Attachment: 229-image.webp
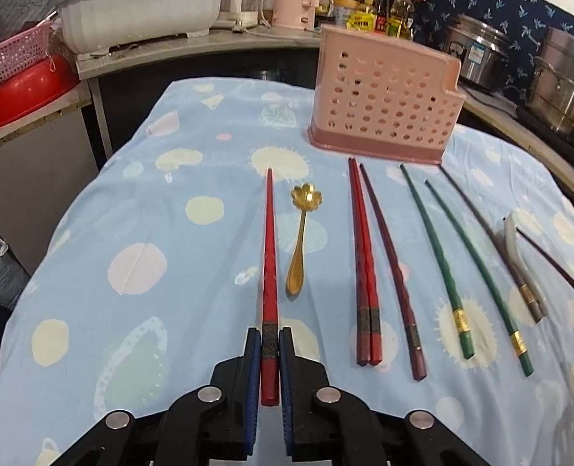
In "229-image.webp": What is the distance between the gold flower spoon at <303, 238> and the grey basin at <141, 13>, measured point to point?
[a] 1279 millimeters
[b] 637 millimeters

[b] 637 millimeters

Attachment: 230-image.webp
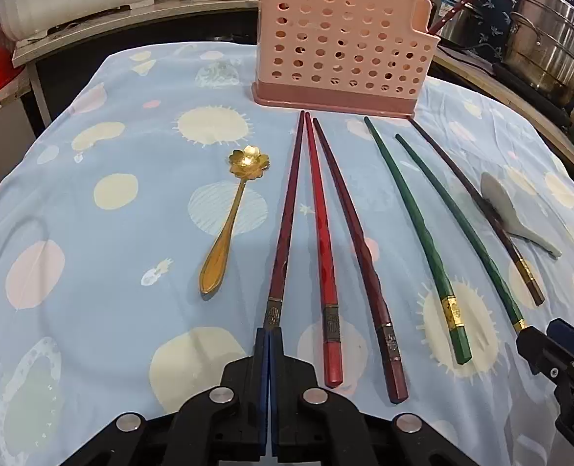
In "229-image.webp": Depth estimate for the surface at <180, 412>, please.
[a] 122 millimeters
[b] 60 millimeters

[b] 60 millimeters

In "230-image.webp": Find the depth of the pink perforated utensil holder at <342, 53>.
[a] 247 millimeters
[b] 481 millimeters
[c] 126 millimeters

[a] 247 millimeters

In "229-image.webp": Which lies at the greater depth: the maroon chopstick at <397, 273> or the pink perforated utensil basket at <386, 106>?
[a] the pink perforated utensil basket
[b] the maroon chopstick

[a] the pink perforated utensil basket

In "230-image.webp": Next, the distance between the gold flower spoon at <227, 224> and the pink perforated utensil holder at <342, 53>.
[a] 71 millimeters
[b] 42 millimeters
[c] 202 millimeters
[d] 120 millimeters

[c] 202 millimeters

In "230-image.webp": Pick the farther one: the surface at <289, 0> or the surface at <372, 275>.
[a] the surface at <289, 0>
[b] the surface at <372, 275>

[a] the surface at <289, 0>

